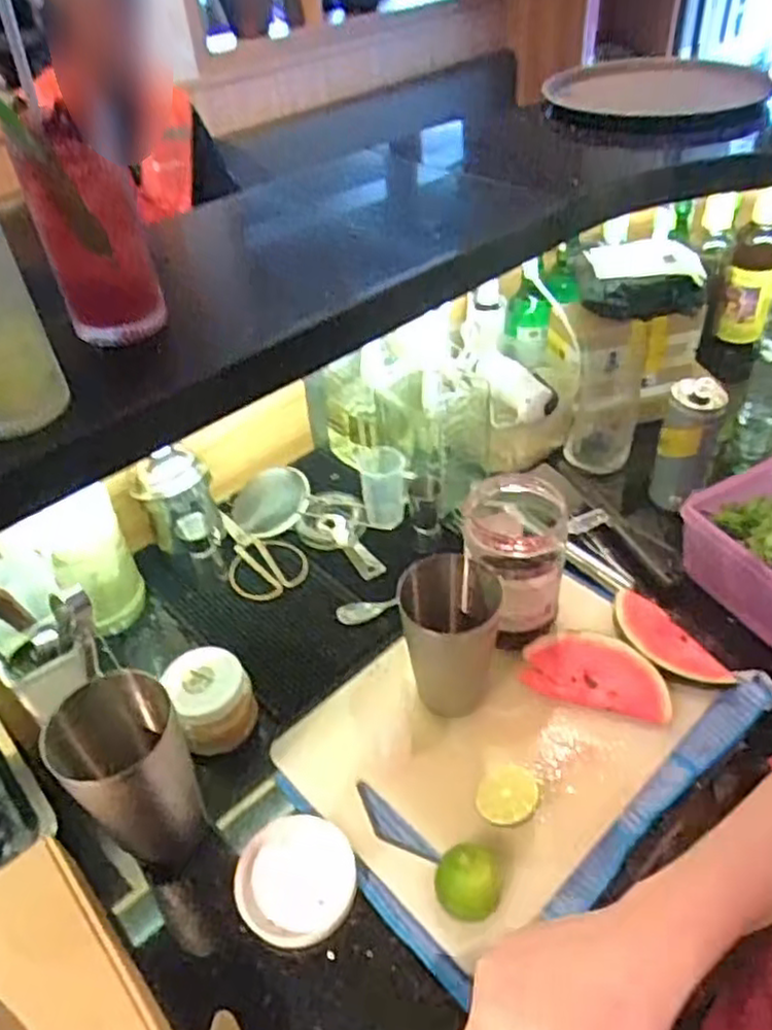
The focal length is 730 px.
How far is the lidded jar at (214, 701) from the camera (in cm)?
64.7
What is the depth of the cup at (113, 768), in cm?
54.2
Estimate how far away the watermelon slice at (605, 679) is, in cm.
66.4
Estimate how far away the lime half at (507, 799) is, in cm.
58.0
